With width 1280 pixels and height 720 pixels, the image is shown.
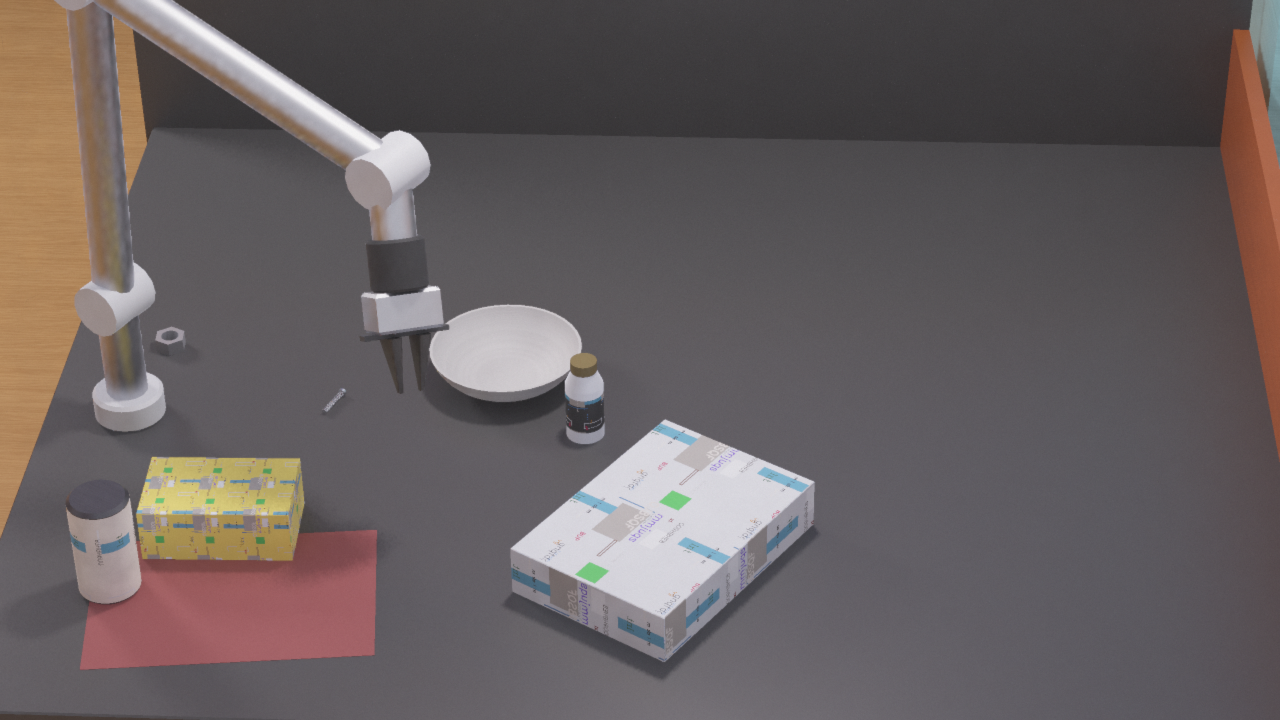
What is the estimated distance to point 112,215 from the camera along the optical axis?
10.738ft

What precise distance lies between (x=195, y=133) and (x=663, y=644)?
48.53 inches

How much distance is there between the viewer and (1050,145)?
3913 mm

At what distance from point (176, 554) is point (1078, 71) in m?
1.357

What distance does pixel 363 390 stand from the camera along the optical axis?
348.9 cm

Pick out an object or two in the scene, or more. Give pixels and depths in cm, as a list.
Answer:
- bowl (505, 352): 353.9 cm
- can (103, 541): 312.4 cm

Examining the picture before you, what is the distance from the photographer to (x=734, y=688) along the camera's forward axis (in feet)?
10.024

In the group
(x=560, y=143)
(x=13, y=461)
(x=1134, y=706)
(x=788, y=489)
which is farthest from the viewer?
(x=13, y=461)

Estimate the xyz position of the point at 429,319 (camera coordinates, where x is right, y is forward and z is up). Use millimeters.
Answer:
(-220, 3145, 42)

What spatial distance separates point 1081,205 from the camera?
3793 mm

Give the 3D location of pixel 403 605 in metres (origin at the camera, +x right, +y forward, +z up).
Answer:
(-0.249, 3.170, -0.259)

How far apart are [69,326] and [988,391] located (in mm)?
1829

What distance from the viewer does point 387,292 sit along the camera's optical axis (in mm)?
3127

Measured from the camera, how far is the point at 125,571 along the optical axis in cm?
315.9

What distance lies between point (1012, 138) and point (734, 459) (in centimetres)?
84.7

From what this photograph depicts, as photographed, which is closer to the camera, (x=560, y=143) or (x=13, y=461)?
(x=560, y=143)

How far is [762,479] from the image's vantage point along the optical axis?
3.242 m

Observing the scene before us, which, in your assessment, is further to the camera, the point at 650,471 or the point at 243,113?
the point at 243,113
